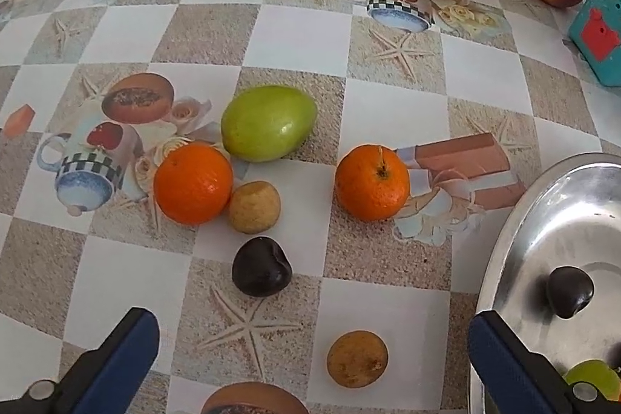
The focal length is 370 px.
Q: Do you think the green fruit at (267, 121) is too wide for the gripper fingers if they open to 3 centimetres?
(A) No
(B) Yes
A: B
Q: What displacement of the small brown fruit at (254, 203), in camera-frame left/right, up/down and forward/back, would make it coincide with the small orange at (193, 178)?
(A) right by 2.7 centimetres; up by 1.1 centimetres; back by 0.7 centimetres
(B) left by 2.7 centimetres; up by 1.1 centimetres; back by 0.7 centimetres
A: B
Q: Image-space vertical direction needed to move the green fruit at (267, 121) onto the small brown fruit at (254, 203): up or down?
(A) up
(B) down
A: B
